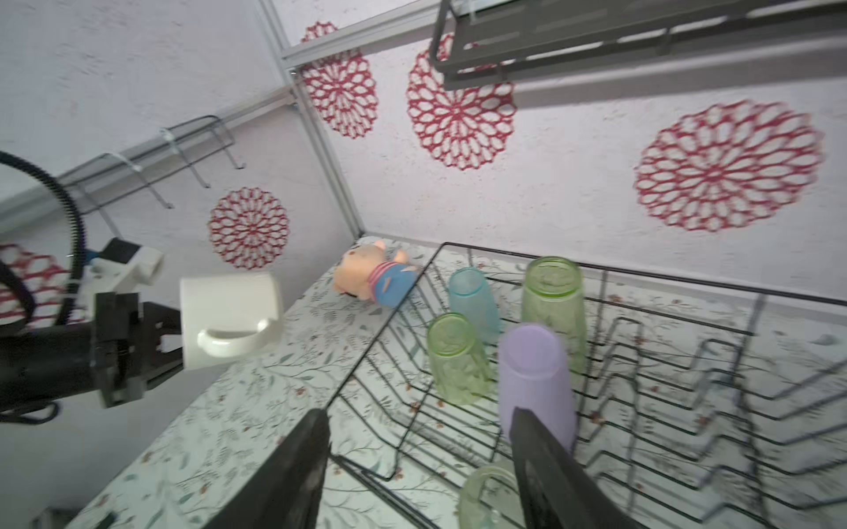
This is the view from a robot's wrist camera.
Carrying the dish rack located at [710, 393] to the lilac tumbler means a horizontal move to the left in the frame.
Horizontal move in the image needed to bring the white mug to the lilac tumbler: right.
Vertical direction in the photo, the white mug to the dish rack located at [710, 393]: down.
